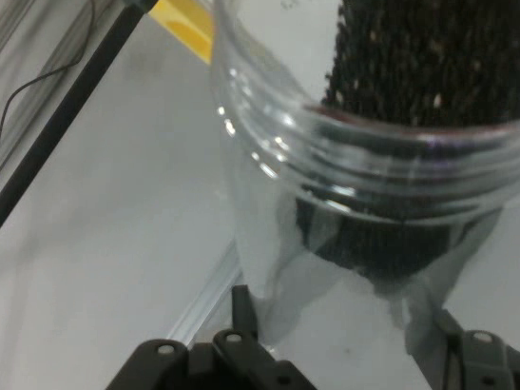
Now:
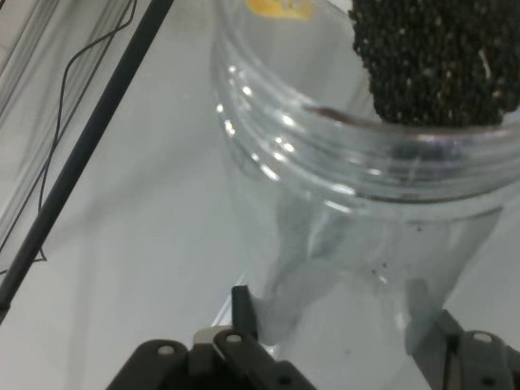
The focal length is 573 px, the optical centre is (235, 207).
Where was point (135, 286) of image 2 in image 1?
[64, 328]
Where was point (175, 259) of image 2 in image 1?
[108, 301]
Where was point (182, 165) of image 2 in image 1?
[125, 204]
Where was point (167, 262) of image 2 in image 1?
[100, 303]
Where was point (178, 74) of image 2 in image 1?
[128, 114]
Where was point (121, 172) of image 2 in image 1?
[60, 208]
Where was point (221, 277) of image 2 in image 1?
[155, 322]
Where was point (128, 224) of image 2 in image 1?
[63, 262]
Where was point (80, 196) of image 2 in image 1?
[15, 229]
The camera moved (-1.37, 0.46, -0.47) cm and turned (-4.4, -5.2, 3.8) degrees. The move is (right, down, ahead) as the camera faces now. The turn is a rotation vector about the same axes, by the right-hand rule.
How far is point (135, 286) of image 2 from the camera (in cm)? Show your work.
Match in image 1: (64, 328)
Lens distortion: small
Corrected for the turn = (64, 328) rotated by (4.4, 5.2, -3.8) degrees = (128, 290)
Parallax in x = 128 - 135 = -7 px, too small to triangulate
Estimated depth ~ 129.8 cm
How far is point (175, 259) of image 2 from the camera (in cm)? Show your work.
Match in image 1: (108, 301)
Lens distortion: small
Corrected for the turn = (108, 301) rotated by (4.4, 5.2, -3.8) degrees = (167, 261)
Parallax in x = 167 - 175 = -8 px, too small to triangulate
Estimated depth ~ 123.6 cm
